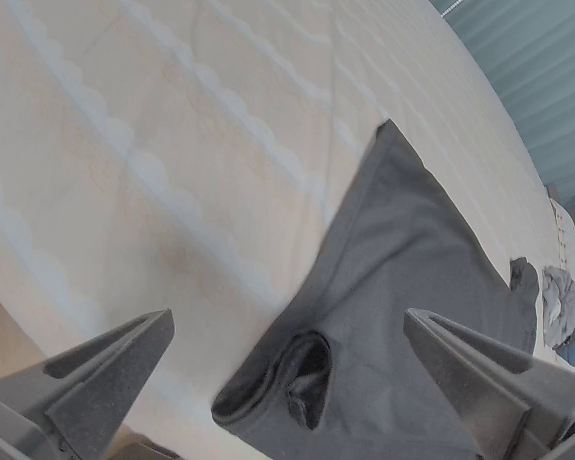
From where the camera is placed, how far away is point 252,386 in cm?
13.4

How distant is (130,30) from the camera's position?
0.418 ft

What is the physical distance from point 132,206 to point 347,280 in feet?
0.472

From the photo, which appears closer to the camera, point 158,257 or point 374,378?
point 158,257

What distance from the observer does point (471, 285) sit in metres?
0.274

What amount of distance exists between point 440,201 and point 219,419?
11.22 inches

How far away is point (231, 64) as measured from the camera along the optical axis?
16.6cm

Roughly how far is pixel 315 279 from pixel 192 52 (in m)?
0.185

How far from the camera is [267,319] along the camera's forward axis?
0.150 meters

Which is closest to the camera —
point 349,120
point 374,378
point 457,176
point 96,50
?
point 96,50

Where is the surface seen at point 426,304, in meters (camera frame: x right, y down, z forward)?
(0.131, 0.073, 0.220)

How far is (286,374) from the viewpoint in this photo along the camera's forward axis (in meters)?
0.136

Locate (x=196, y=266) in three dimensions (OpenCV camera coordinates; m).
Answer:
(-0.050, 0.021, 0.134)

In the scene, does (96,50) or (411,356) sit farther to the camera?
(411,356)

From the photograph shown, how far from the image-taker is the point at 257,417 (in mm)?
127

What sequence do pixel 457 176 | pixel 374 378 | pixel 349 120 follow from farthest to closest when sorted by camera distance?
pixel 457 176, pixel 349 120, pixel 374 378

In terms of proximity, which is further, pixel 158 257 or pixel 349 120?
pixel 349 120

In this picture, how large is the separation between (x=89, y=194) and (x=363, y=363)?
0.205m

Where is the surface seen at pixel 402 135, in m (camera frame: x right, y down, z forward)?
(0.123, -0.097, 0.240)

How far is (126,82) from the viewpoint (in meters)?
0.125

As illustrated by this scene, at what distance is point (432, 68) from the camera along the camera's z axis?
15.57 inches

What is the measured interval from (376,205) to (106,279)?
0.196m

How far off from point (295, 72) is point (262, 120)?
7.3 cm
